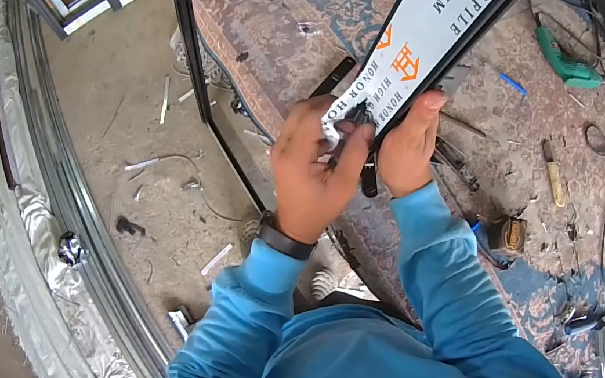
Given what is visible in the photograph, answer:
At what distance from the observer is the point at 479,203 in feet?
2.221

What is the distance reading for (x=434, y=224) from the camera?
0.345 m

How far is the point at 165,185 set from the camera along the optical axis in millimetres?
1434

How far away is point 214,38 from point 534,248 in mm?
857

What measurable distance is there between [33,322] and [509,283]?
1870 millimetres

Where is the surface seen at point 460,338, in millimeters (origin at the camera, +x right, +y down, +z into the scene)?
(173, 159, 336)

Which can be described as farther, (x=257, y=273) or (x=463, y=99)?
(x=463, y=99)

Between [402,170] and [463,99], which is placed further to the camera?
[463,99]

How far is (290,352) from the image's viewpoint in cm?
42.6

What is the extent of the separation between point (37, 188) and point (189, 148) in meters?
0.816

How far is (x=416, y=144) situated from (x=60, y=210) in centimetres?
165.6

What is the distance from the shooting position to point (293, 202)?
0.346 meters

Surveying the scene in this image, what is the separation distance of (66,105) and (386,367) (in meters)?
1.860

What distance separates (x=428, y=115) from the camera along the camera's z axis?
29.2cm

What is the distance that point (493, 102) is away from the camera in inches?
28.78

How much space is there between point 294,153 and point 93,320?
1.440 m

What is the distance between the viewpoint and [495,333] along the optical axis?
0.320 m

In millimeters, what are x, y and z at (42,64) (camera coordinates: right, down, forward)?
(-1484, -768, 1559)

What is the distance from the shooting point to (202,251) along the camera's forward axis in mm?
1392

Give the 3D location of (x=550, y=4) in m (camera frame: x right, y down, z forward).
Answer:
(0.777, -0.637, 0.835)
